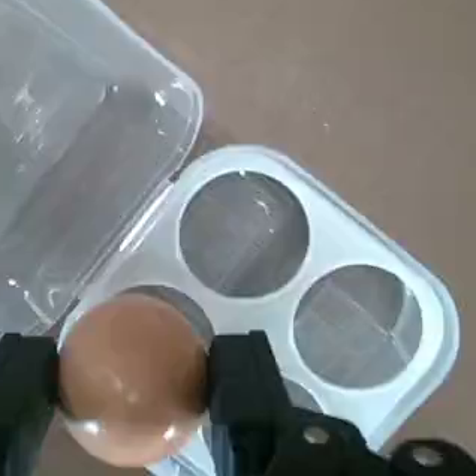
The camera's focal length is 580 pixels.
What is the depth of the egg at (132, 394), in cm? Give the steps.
Physical span: about 3.9 cm
Edges: (132, 294), (132, 467)
Apparent span = 467 - 294 = 173 px
Distance from the camera = focal length * physical span / apparent span = 580 * 3.9 / 173 = 13.1 cm
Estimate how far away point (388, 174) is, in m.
0.207
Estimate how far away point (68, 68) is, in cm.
15.9
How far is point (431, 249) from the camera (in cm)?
20.9
